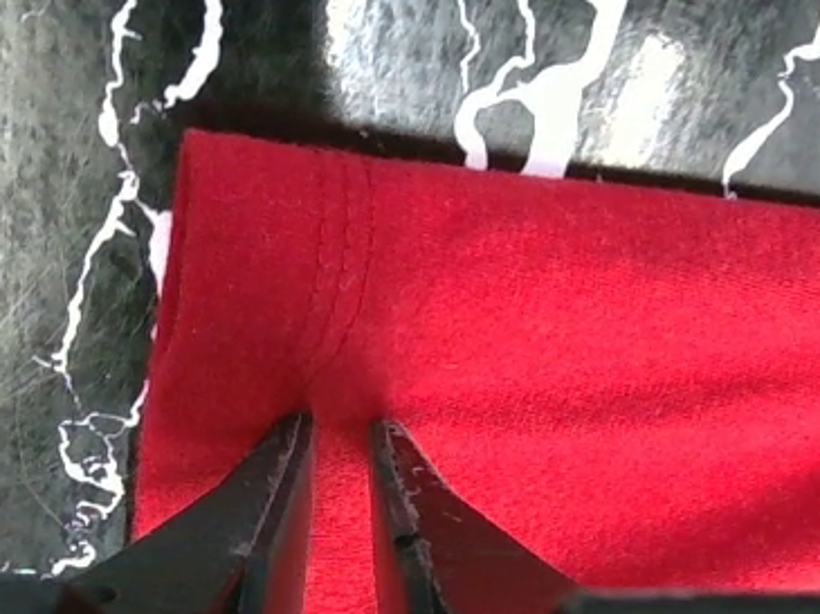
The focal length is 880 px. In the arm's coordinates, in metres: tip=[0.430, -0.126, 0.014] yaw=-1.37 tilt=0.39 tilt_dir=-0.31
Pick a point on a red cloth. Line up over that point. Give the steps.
Red cloth: pixel (697, 392)
Going straight down, the gripper lands at: (333, 436)
Offset right in the picture ≈ 0.064 m
Offset up in the picture ≈ 0.004 m
Picture right, in the arm's axes = (cos(yaw), sin(yaw)) = (cos(-1.37), sin(-1.37)) = (0.199, -0.980)
Picture up, in the arm's axes = (-sin(yaw), cos(yaw)) = (0.980, 0.199)
Move = offset right · picture right + offset up · picture up = 0.064 · (0.199, -0.980) + 0.004 · (0.980, 0.199) = (0.017, -0.062) m
New position = tip + move = (0.430, -0.126) + (0.017, -0.062) = (0.447, -0.188) m
Distance to move = √(0.017² + (-0.062)²) = 0.064 m
Lined up to begin with (within 0.02 m)? 0.064 ≥ 0.02, so no
